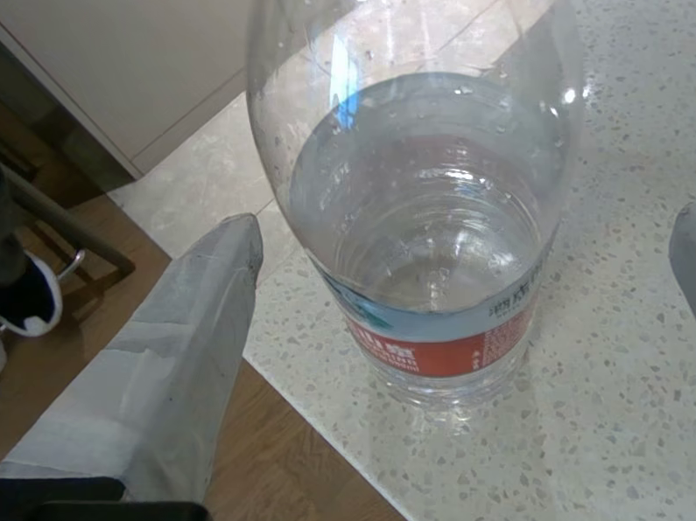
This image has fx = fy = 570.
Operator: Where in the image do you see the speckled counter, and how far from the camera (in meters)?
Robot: (643, 427), 0.205 metres
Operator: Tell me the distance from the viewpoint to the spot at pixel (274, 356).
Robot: 0.253 metres.
